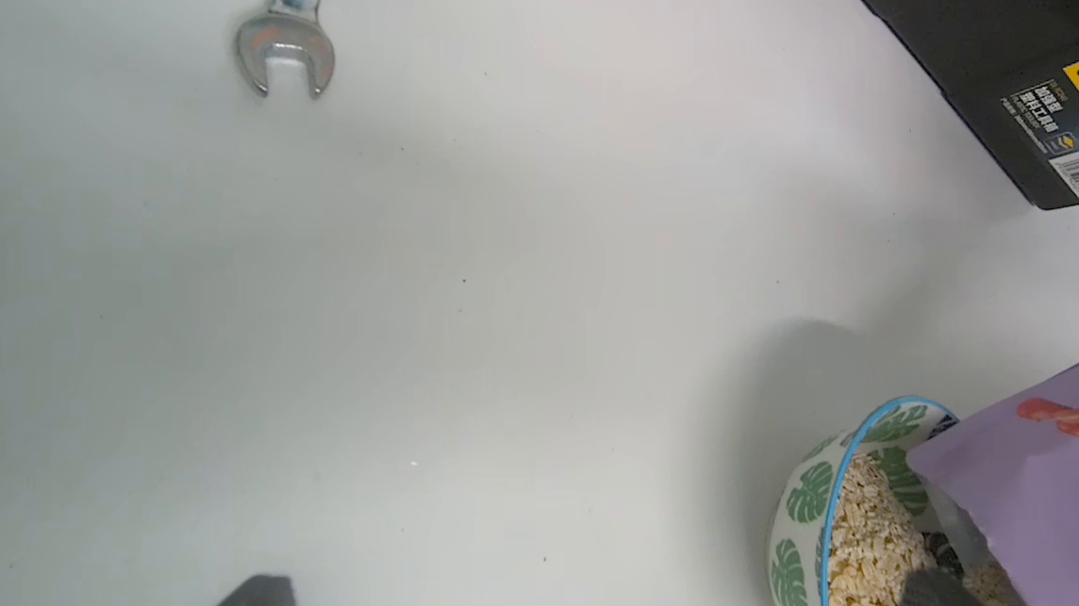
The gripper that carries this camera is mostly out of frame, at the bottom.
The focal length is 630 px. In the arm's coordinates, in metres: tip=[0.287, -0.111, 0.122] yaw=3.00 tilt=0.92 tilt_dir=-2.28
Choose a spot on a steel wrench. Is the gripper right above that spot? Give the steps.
Steel wrench: at (284, 35)
Where the gripper would land: (374, 517)
Gap right in the picture ≈ -0.041 m
Gap up in the picture ≈ 0.129 m
Picture right, in the arm's axes = (cos(yaw), sin(yaw)) = (cos(3.00), sin(3.00)) = (-0.990, 0.141)
Picture up, in the arm's axes = (-sin(yaw), cos(yaw)) = (-0.141, -0.990)
Move = gap right × picture right + gap up × picture up = -0.041 × (-0.990, 0.141) + 0.129 × (-0.141, -0.990) = (0.022, -0.133) m
Goal = tip + move = (0.287, -0.111) + (0.022, -0.133) = (0.309, -0.244) m
Distance to move = √(0.022² + (-0.133)²) = 0.135 m
Lined up (within 0.02 m)? 0.135 ≥ 0.02, so no
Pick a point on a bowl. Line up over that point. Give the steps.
Bowl: at (906, 419)
Where the gripper would land: (374, 517)
Gap right in the picture ≈ 0.188 m
Gap up in the picture ≈ 0.025 m
Picture right, in the arm's axes = (cos(yaw), sin(yaw)) = (cos(3.00), sin(3.00)) = (-0.990, 0.141)
Picture up, in the arm's axes = (-sin(yaw), cos(yaw)) = (-0.141, -0.990)
Move = gap right × picture right + gap up × picture up = 0.188 × (-0.990, 0.141) + 0.025 × (-0.141, -0.990) = (-0.190, 0.002) m
Goal = tip + move = (0.287, -0.111) + (-0.190, 0.002) = (0.097, -0.109) m
Distance to move = √((-0.190)² + 0.002²) = 0.190 m
Lined up to begin with (within 0.02 m)? 0.190 ≥ 0.02, so no
